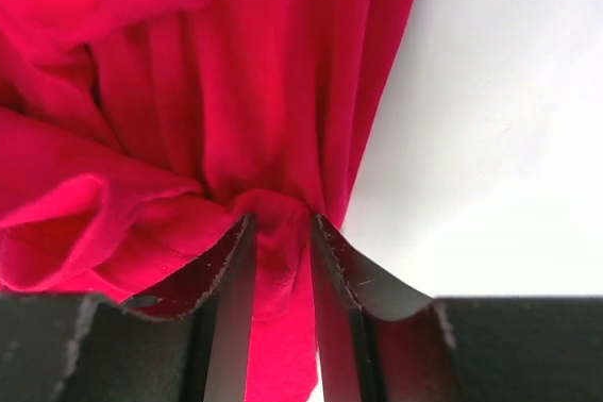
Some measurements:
From the fingertips, the distance to the red cloth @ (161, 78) comes to 6.6 centimetres.
